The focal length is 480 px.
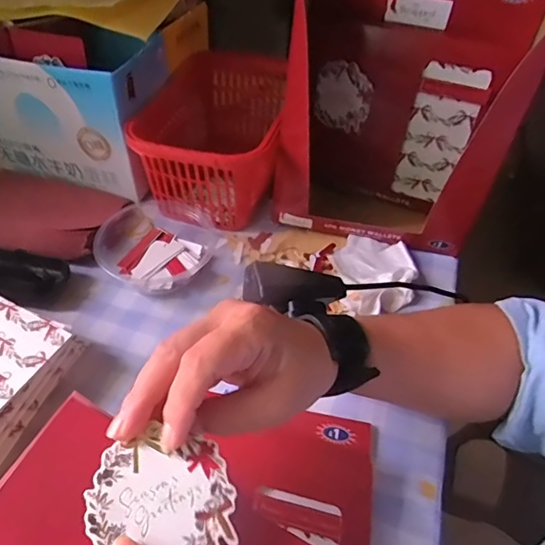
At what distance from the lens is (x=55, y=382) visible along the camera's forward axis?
37.9 cm

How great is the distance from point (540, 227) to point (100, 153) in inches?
50.48

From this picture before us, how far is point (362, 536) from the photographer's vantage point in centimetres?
31.5

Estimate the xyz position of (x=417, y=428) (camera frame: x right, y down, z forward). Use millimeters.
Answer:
(109, 119, 380)

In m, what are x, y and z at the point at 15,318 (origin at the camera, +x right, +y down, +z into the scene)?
(-0.211, 0.038, 0.374)

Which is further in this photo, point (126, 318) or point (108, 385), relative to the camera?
point (126, 318)

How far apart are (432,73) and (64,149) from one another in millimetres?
393

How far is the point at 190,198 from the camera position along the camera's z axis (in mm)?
501

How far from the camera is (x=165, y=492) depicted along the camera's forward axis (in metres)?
0.234

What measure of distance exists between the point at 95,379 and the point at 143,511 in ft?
0.625

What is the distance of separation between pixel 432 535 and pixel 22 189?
52.9 cm

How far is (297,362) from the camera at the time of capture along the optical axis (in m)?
0.267

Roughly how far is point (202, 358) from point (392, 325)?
0.519 feet

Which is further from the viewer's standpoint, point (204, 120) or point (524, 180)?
point (524, 180)

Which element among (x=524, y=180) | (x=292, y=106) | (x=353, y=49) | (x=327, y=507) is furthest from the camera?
(x=524, y=180)

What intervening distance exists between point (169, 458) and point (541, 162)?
4.330 feet

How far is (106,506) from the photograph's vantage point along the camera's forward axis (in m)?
0.227

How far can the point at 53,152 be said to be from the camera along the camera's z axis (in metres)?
0.533

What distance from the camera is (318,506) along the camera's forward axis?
32.2 centimetres

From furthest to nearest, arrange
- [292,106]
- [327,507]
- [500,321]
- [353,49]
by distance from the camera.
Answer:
1. [353,49]
2. [292,106]
3. [500,321]
4. [327,507]

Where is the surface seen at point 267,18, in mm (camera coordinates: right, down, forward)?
(-22, -897, 1666)

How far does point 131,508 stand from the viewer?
22.9 centimetres

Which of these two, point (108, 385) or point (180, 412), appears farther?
point (108, 385)
